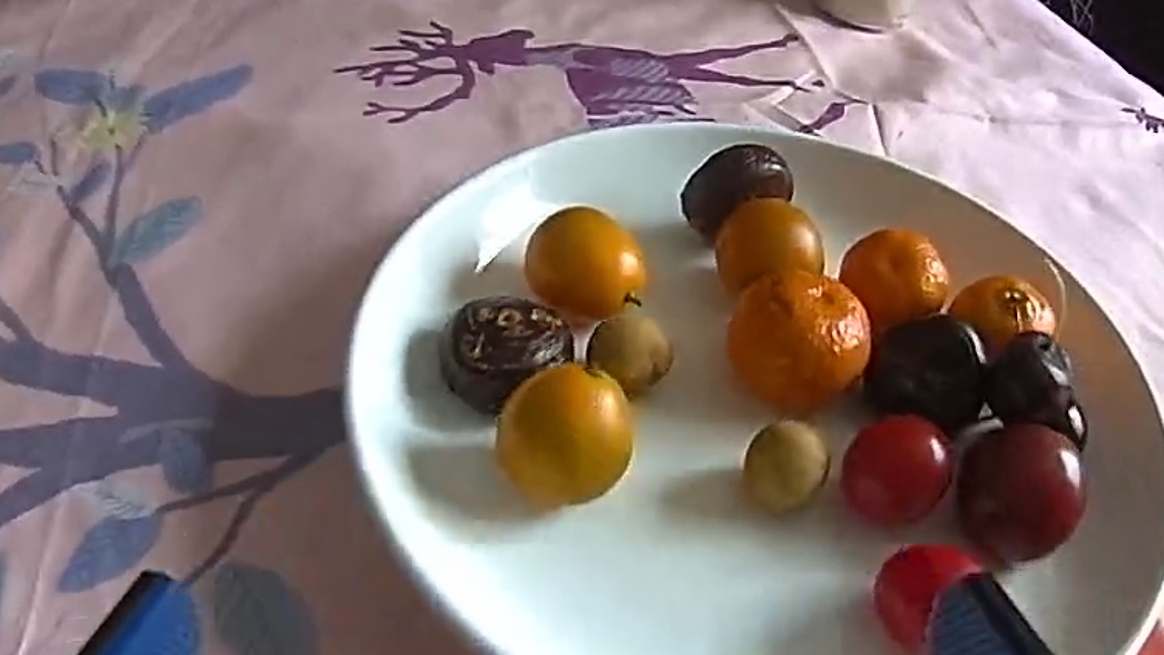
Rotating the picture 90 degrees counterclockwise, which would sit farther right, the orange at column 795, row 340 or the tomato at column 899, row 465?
The tomato.

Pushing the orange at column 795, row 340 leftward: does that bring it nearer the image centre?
Yes.

